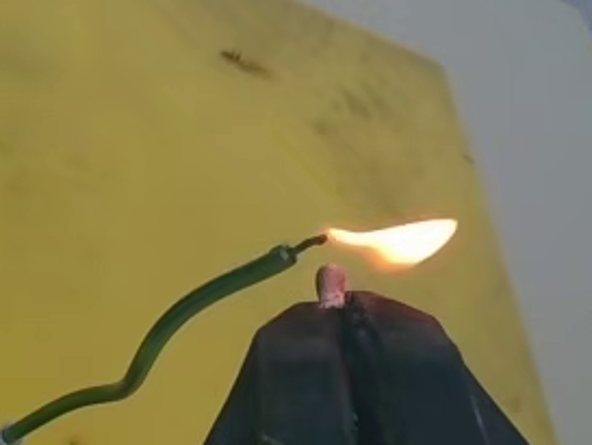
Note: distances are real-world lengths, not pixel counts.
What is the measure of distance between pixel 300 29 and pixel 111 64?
0.148 meters

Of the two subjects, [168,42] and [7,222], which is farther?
[168,42]

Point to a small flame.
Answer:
(393, 242)

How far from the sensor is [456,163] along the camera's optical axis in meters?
0.519

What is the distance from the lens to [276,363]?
0.078m

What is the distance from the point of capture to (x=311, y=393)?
0.242 ft

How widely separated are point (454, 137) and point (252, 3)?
0.148 metres

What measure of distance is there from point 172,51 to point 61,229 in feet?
0.454

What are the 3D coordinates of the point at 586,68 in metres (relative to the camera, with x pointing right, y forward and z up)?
(0.259, 0.780, 0.138)

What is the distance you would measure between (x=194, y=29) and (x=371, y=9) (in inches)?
7.35

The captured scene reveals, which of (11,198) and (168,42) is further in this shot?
(168,42)

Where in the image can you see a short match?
(332, 289)

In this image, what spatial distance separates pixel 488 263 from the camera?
47.8 cm

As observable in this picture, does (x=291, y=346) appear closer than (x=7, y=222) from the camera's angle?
Yes

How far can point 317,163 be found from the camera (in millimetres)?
441

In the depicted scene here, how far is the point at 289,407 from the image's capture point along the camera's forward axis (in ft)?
0.237

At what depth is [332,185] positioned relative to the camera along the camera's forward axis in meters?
0.437

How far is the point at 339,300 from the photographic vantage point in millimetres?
96

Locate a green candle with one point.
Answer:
[157,337]

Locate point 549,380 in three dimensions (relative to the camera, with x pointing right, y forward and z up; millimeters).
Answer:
(136, 468, -85)
